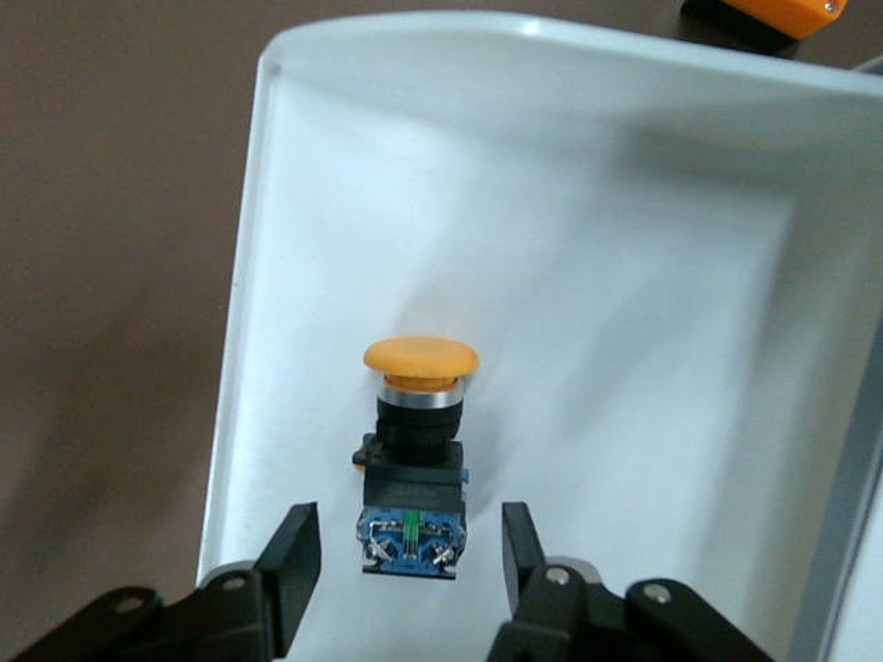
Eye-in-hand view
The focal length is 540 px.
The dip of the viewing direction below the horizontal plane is 82 deg.
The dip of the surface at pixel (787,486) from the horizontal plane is 63 deg.
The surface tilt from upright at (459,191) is 87 deg.
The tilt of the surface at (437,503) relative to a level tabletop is 4 deg.
